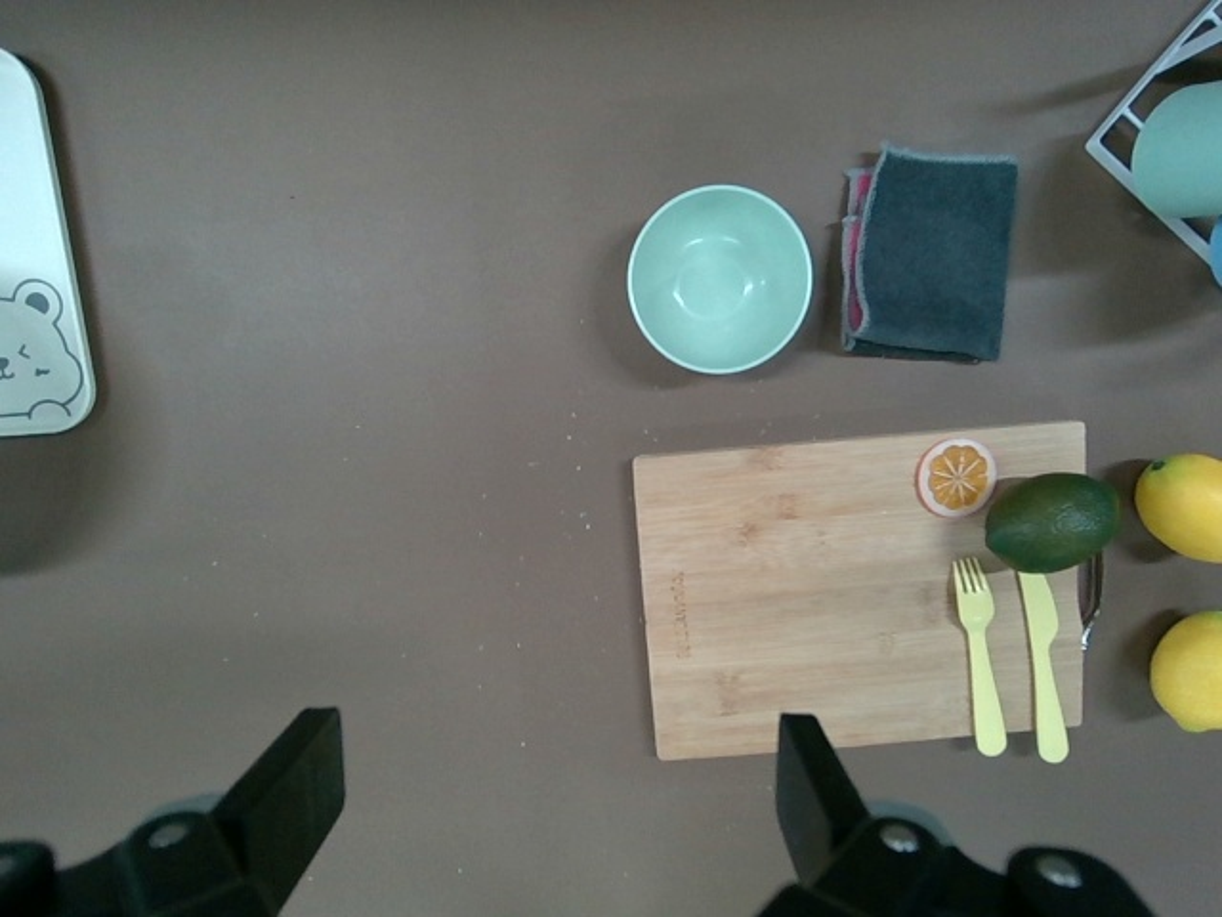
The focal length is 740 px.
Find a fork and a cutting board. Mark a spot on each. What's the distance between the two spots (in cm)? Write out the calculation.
Fork: pixel (974, 597), depth ≈ 53.5 cm
Cutting board: pixel (795, 562), depth ≈ 54.3 cm
Offset in the image plane ≈ 13.2 cm
Depth offset = 54.3 - 53.5 = 0.8 cm
Distance = √(offset in the image plane² + depth offset²) = √(13.2² + 0.8²) = 13.2 cm
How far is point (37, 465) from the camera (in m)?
0.551
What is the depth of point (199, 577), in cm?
56.2
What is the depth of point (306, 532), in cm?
55.6
